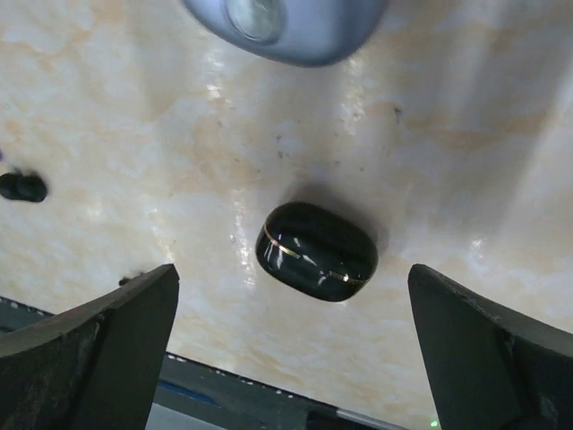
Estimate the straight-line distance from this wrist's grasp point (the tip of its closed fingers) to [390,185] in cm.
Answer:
5.2

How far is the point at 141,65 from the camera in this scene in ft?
0.533

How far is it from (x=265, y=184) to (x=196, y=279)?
102mm

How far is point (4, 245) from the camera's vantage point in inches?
12.60

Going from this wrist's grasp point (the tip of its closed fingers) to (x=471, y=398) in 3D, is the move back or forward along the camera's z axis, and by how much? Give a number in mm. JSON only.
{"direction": "back", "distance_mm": 55}

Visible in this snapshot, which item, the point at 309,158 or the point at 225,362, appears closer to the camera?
the point at 309,158

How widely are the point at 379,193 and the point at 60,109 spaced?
0.161 metres

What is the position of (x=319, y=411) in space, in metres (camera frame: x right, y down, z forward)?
(0.027, 0.159, 0.310)

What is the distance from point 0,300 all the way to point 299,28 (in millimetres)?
445

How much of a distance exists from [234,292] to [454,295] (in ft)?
0.533

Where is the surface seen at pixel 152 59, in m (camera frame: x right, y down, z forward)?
(-0.054, -0.063, 0.158)

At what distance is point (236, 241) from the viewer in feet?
0.698

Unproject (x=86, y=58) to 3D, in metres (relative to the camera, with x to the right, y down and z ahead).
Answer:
(-0.086, -0.067, 0.170)

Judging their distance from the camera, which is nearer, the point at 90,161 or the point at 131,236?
the point at 90,161

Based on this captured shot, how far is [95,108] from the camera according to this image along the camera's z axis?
0.615 feet

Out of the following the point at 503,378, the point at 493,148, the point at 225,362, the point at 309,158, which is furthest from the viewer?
the point at 225,362

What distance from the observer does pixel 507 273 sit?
0.162 m

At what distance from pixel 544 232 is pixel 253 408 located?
29.3 cm

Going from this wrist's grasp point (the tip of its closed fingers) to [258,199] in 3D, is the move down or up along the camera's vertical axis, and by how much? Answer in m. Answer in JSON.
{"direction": "up", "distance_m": 0.029}

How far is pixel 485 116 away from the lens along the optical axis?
0.126 m

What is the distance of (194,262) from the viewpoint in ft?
0.786

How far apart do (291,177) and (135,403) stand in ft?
0.337

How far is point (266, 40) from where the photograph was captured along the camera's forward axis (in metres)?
0.110

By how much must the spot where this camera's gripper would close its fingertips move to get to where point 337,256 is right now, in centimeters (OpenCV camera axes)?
(1.9, -0.4, 1.6)

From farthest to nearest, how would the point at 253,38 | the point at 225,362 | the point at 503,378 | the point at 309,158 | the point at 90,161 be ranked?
the point at 225,362
the point at 90,161
the point at 309,158
the point at 253,38
the point at 503,378

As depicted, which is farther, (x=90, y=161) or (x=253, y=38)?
(x=90, y=161)

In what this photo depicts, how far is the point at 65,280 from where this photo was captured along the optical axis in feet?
1.057
